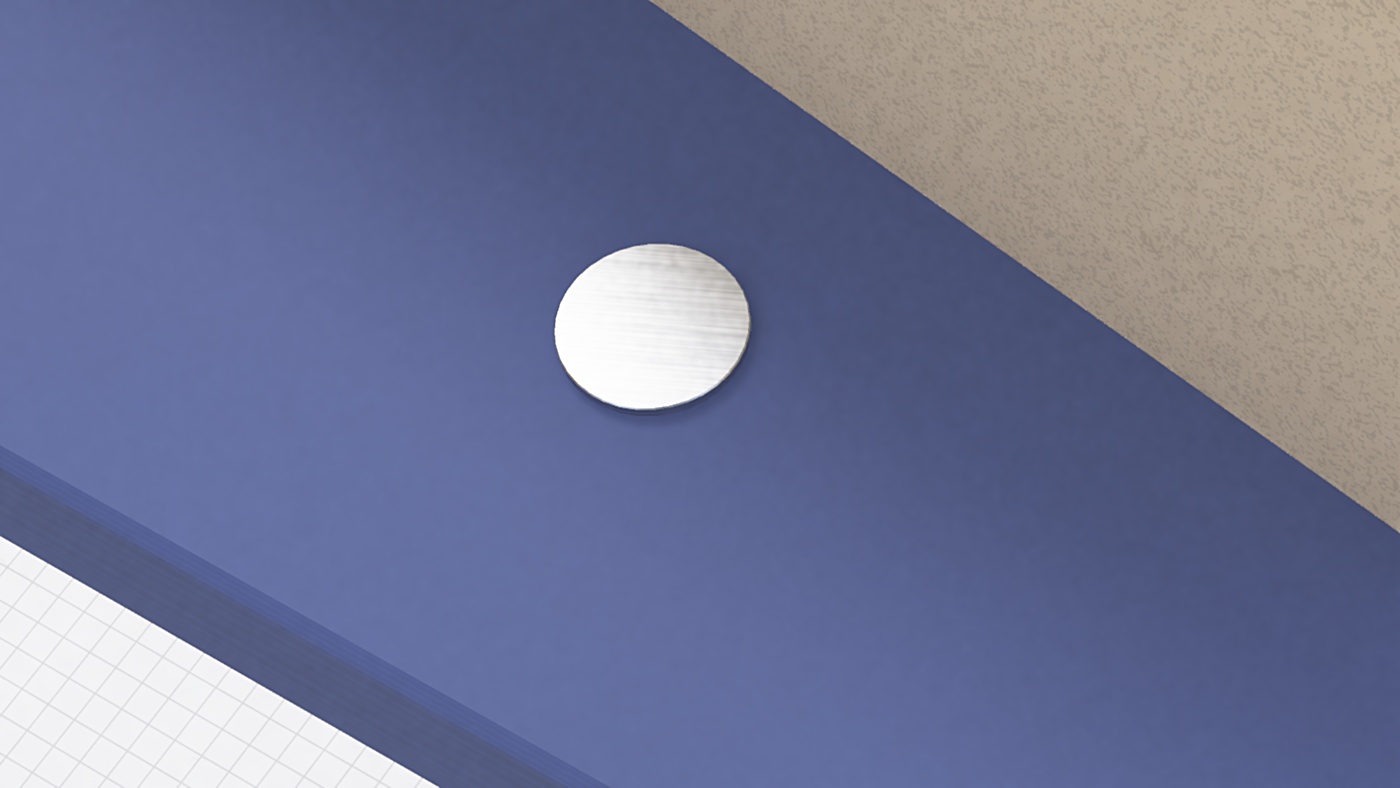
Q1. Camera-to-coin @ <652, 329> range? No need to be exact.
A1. ~49 cm

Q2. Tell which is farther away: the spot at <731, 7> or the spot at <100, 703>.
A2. the spot at <100, 703>

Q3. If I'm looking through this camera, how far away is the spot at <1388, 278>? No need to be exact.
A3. ~42 cm

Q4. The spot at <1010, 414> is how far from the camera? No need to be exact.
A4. ~48 cm

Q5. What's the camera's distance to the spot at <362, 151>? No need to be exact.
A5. ~51 cm

